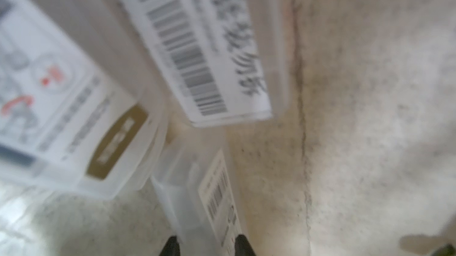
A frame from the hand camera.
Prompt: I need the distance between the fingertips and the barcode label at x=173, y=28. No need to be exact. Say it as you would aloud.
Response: eighty-eight millimetres

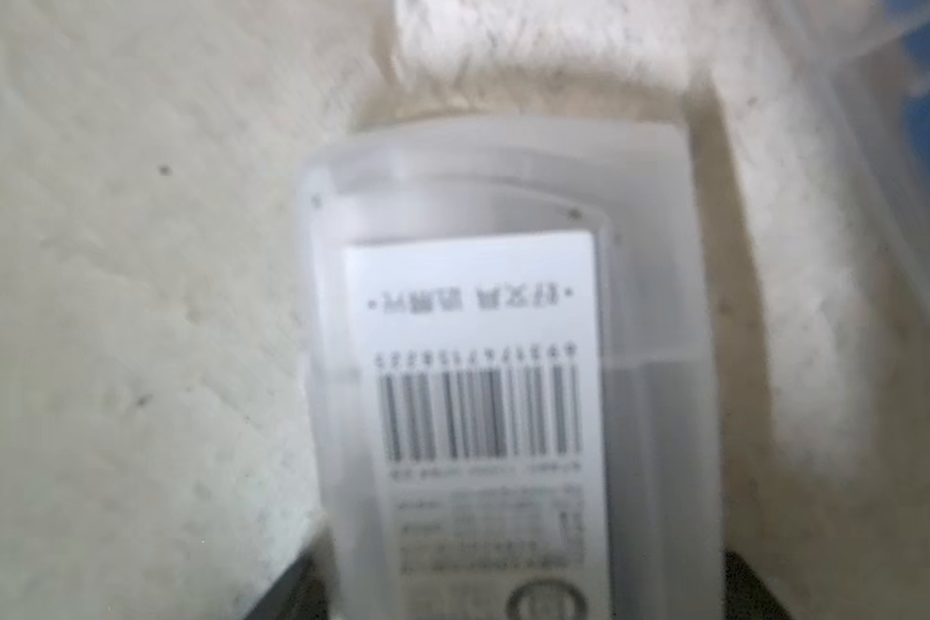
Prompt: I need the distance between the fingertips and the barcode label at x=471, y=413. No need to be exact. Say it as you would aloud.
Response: forty-two millimetres

